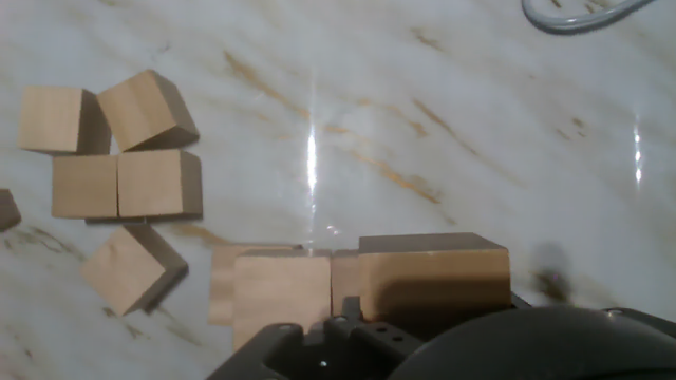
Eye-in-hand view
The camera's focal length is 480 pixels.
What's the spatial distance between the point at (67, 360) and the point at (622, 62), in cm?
54
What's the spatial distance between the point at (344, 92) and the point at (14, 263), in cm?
32
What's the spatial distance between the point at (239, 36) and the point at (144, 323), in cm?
26
